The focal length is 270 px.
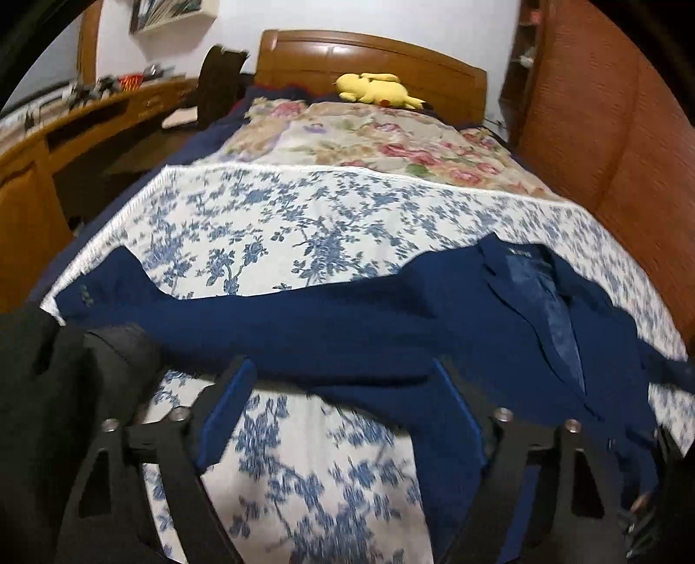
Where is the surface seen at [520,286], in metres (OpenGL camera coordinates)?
(0.240, 0.009, -0.299)

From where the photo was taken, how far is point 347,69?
1059 millimetres

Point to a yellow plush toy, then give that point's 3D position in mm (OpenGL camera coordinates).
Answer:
(378, 89), at (189, 1003, -1031)

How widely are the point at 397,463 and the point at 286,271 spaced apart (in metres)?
0.199

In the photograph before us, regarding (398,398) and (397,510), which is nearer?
(397,510)

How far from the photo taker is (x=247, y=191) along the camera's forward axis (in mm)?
388

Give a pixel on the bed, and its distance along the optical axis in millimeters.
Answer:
[304, 217], 339 millimeters

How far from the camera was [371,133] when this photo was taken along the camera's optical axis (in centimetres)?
82.6

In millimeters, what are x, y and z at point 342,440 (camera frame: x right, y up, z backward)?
(2, -98, -160)

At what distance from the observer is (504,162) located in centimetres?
86.3

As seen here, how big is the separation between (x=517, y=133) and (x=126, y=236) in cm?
174.1

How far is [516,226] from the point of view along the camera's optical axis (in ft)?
1.428

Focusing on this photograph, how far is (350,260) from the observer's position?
28.6 centimetres

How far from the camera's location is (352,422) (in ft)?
0.554

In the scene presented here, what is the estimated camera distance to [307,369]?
0.584 ft

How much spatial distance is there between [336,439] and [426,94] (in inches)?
65.25

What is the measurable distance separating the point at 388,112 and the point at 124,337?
1301 millimetres

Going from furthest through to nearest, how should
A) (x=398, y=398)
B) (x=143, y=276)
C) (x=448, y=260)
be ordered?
(x=448, y=260) > (x=143, y=276) > (x=398, y=398)

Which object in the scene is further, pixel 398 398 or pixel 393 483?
pixel 398 398
